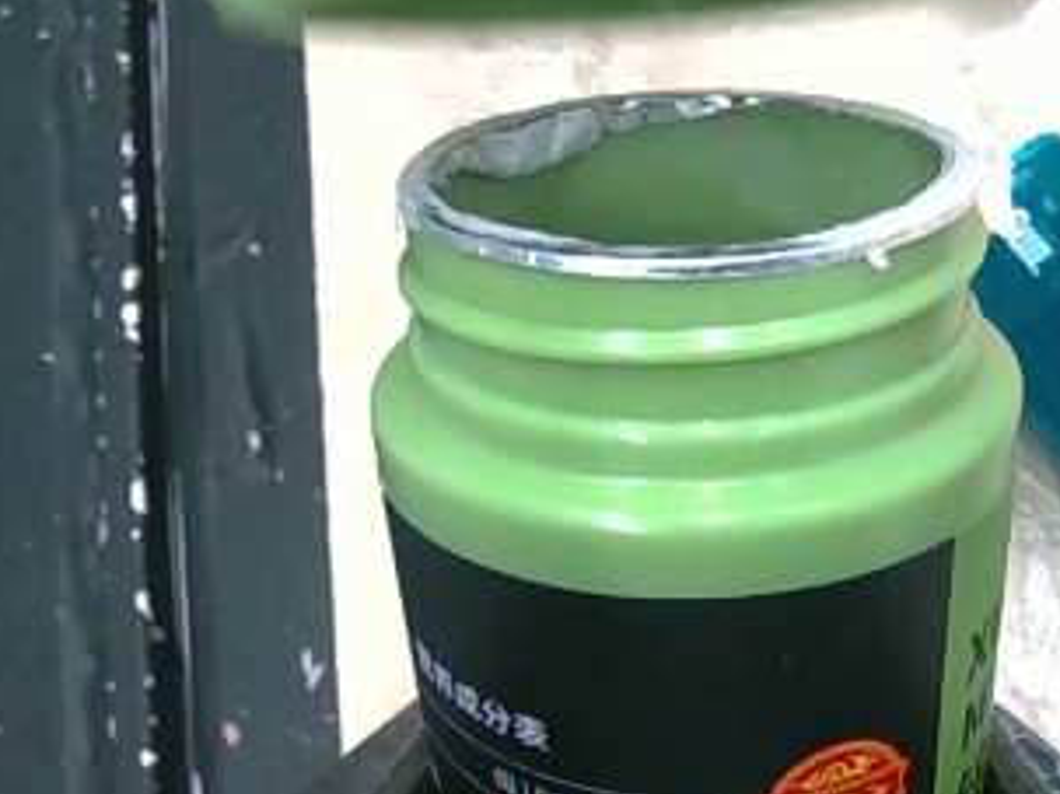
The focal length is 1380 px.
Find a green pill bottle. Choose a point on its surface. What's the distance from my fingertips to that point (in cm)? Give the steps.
Where the fingertips would meet: pixel (718, 729), depth ≈ 14.9 cm
Green pill bottle: pixel (697, 393), depth ≈ 8.8 cm
Ahead = object depth − fingertip depth = 8.8 − 14.9 = -6.1 cm
Right of the fingertips ≈ -0.1 cm
Down from the fingertips ≈ -2.9 cm
Straight-line distance = √(ahead² + right² + down²) = √((-6.1)² + (-0.1)² + (-2.9)²) = 6.8 cm
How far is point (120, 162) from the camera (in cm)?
31.3
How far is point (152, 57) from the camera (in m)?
0.317
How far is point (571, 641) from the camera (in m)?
0.094
